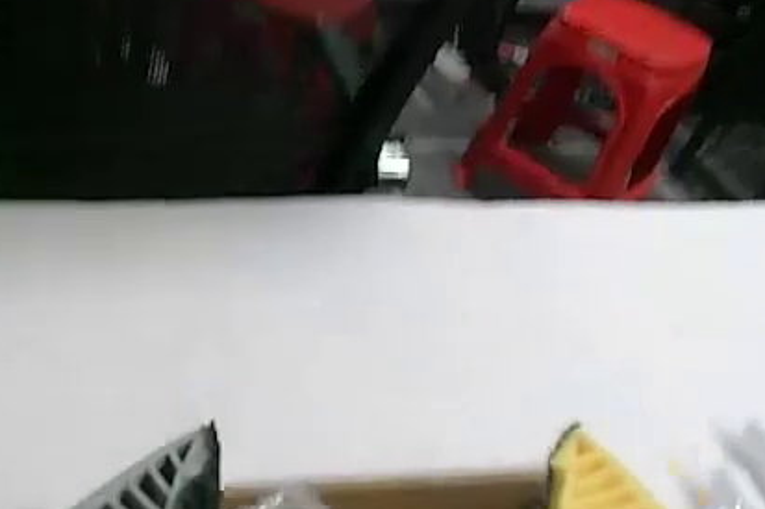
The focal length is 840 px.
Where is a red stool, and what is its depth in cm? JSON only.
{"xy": [614, 37], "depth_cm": 154.2}
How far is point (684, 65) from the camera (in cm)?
152.2
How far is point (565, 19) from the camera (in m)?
1.583
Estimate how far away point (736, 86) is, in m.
2.114
